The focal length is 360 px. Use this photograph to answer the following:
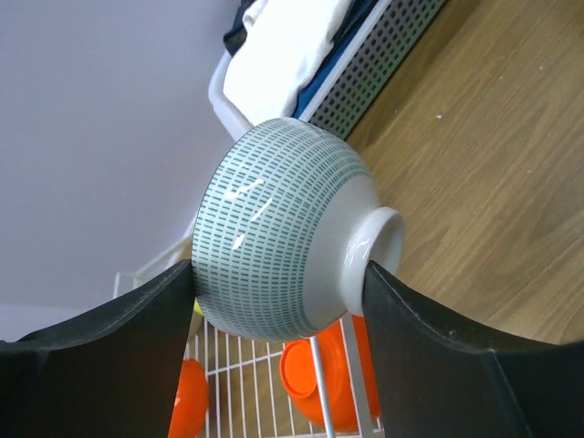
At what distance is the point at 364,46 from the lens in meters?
0.37

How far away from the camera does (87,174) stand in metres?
0.58

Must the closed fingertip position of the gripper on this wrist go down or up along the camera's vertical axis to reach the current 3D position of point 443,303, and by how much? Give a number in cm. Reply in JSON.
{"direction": "down", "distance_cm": 5.6}

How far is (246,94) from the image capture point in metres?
0.47

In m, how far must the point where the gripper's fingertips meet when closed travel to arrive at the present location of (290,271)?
0.02

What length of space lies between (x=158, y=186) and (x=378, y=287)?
612 millimetres

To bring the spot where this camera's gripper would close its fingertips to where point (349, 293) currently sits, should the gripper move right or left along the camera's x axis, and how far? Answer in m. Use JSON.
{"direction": "right", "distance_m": 0.028}

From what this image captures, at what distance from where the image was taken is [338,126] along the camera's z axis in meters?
0.44

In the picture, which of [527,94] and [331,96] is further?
[331,96]

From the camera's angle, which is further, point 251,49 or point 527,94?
point 251,49

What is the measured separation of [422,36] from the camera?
0.42 m

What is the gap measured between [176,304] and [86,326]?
0.119 ft

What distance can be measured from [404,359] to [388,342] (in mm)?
15

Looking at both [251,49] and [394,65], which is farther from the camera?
[251,49]

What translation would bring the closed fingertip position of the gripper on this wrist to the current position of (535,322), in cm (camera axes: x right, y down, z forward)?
(19.6, 5.9, 12.8)

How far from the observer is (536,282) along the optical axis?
283 mm

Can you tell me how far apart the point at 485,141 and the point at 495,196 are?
0.187 feet

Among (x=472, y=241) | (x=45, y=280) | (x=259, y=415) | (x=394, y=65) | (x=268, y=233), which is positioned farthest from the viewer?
(x=45, y=280)

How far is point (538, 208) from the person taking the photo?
29.5 cm

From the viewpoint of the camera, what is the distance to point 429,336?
0.07 meters

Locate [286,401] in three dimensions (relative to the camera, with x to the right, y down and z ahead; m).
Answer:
(-0.010, 0.218, 0.437)

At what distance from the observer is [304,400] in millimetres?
300

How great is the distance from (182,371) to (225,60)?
45.9cm

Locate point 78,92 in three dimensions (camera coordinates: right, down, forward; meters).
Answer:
(-0.309, -0.187, 0.505)

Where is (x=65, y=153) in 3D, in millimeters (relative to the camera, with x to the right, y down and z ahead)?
(-354, -107, 546)

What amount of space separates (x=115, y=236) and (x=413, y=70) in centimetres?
58.2

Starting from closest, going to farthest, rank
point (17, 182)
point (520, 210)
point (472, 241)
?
1. point (520, 210)
2. point (472, 241)
3. point (17, 182)
